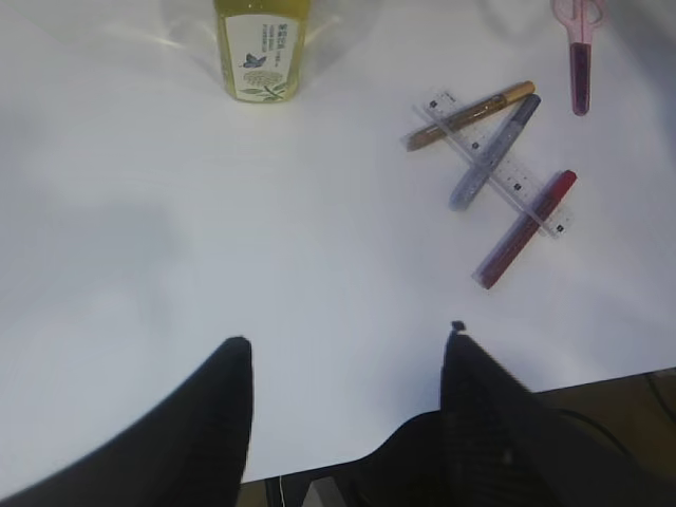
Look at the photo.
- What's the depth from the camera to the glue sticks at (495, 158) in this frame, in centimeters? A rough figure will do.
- Depth: 45 cm.
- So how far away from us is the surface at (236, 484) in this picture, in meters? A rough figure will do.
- 0.10 m from the camera.
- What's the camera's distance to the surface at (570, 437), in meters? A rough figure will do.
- Looks like 0.08 m.
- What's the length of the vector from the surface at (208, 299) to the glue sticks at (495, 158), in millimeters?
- That's roughly 268 mm.
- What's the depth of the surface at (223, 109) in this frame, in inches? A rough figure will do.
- About 17 in from the camera.
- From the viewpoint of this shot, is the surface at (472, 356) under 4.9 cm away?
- no
